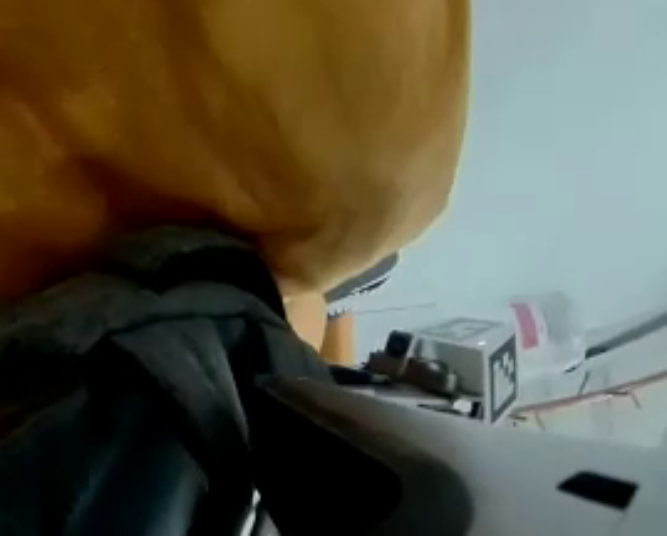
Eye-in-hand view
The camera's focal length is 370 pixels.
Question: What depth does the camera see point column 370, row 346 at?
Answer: 1.44 m

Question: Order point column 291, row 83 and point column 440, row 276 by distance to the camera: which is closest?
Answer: Point column 291, row 83

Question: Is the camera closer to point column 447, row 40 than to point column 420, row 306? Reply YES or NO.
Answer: YES

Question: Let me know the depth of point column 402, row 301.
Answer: 1.38 m

